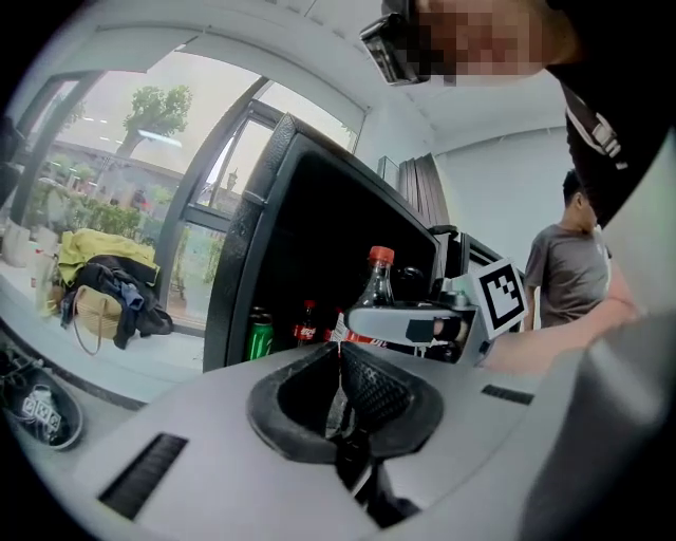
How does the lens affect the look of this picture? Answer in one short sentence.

The wide fisheye lens bends straight lines and leaves the corners dark.

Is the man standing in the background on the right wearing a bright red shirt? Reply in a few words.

No, it's grey.

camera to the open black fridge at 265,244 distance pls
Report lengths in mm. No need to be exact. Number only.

130

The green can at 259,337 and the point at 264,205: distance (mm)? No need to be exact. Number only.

219

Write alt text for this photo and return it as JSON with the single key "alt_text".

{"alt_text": "Fisheye view past a black gripper toward a dark open cabinet with drink bottles and a green can, with large windows on the left and people on the right."}

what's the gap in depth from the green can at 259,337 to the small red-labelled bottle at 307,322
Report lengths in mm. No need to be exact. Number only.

124

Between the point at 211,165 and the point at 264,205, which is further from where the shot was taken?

point at 211,165

